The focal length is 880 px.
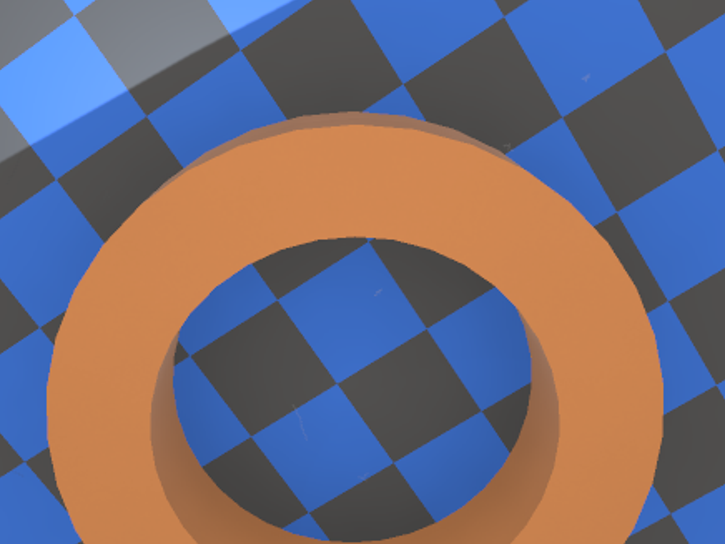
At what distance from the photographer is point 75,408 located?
0.16m

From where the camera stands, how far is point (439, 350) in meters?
0.18

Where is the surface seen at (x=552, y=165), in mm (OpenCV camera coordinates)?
(37, -21, 174)

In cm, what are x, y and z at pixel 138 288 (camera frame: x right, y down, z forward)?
(-3.9, 0.3, 15.3)

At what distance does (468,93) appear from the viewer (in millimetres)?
170

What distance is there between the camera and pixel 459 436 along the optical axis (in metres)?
0.19

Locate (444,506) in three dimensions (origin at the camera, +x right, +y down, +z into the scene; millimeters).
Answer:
(18, 52, 194)

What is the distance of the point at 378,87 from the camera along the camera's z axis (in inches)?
6.65

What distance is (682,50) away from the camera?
16.9 cm

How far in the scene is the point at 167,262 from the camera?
0.15m

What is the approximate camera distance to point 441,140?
14.8 cm

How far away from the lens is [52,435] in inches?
6.31
